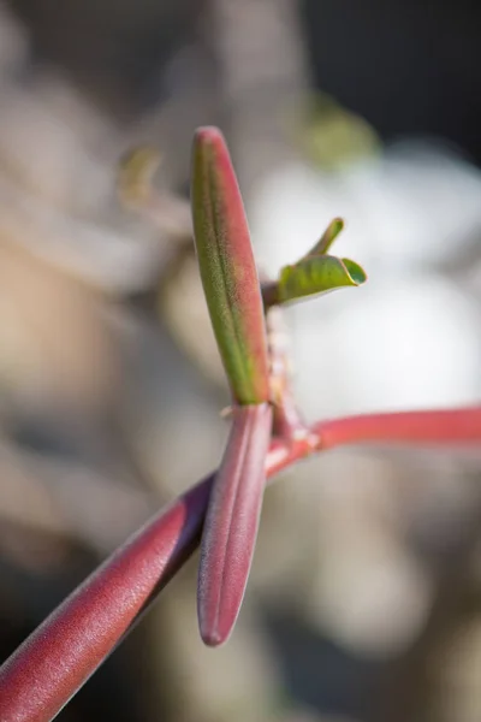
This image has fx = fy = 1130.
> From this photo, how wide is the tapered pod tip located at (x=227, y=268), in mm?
9
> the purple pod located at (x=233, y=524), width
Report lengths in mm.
9
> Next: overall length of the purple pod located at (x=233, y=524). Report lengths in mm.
42
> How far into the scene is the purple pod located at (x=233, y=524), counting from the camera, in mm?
195
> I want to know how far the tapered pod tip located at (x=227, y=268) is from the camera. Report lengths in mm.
195
